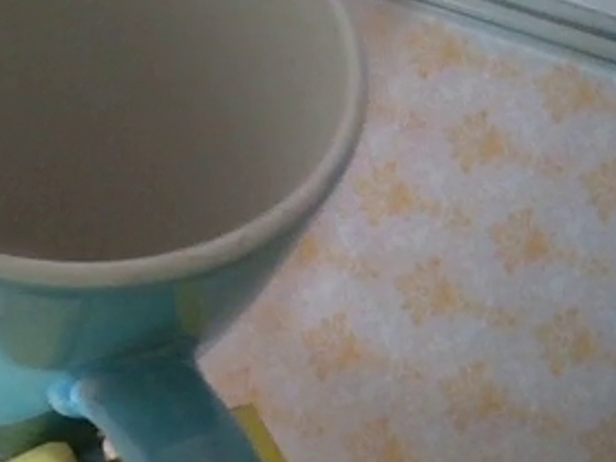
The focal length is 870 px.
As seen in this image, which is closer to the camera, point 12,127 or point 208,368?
point 12,127

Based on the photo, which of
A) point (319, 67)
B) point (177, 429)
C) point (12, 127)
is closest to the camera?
point (177, 429)

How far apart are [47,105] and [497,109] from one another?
69.7 centimetres

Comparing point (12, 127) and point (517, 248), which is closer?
point (12, 127)

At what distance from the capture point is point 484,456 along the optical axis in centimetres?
74.9

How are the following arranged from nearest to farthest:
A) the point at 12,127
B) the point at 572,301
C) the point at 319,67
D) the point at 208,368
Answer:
the point at 319,67 → the point at 12,127 → the point at 208,368 → the point at 572,301

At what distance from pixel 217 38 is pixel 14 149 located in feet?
0.139

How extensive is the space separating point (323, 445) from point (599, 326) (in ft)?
0.849

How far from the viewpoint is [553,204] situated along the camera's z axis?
0.801 m

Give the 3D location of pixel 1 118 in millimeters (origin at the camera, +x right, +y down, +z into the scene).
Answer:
(-55, -21, 151)

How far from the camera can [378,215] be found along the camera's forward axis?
0.781 m

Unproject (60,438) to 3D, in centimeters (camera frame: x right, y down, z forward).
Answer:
(-3.6, 3.0, 12.1)

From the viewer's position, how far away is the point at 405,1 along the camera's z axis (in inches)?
32.14

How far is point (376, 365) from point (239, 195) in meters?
0.623

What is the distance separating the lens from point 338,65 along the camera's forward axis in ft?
0.417

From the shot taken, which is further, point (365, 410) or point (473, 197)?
point (473, 197)

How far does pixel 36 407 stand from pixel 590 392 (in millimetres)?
721

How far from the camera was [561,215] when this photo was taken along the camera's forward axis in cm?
80.0

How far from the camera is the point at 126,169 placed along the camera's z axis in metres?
0.160

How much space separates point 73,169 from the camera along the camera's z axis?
0.159 metres

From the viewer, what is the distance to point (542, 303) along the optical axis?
0.782m

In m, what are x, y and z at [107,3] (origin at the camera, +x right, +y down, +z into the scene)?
(-0.035, -0.040, 0.149)

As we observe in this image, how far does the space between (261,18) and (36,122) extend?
0.046 meters
